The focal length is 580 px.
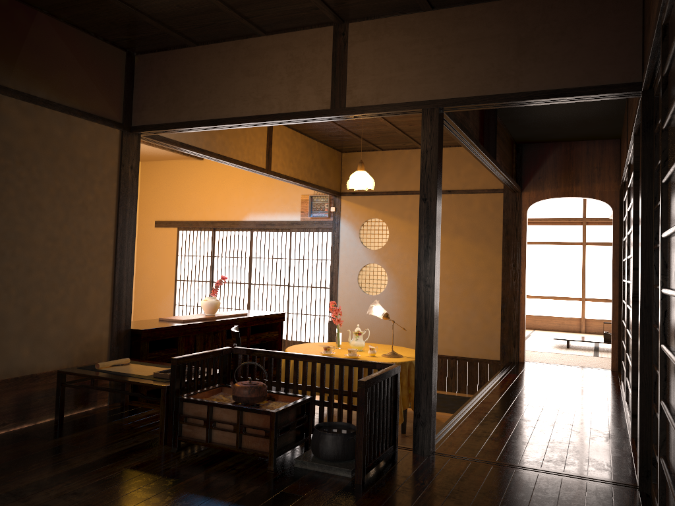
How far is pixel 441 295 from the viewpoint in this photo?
7274mm

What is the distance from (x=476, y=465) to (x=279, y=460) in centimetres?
107

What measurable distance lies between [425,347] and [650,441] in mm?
1199

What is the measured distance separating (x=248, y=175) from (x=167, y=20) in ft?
15.8

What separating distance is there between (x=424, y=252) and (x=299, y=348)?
254 cm

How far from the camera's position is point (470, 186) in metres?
7.21

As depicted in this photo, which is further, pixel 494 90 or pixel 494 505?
pixel 494 90

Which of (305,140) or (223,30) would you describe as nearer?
(223,30)

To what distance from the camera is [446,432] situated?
12.6 feet

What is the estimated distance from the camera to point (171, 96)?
167 inches

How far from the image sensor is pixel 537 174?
6.89 metres

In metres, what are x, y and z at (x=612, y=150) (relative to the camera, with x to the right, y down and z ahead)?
(3.09, -0.96, 6.58)

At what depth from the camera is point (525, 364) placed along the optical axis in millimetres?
6741

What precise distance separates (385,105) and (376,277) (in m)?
6.08

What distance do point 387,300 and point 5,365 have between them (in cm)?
485

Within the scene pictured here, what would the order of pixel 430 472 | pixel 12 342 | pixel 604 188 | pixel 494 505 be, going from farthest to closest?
pixel 604 188 > pixel 12 342 > pixel 430 472 > pixel 494 505

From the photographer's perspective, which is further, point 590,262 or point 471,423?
point 590,262

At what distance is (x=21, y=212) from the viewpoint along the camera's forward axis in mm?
3578

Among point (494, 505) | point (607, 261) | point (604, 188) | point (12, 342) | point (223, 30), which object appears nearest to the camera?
point (494, 505)

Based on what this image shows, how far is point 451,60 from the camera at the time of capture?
11.2 feet

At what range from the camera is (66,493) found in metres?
2.62

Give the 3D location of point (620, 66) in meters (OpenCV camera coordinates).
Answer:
(1.47, -0.88, 3.03)

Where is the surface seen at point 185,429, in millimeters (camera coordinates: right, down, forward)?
(-843, 1076, 3244)
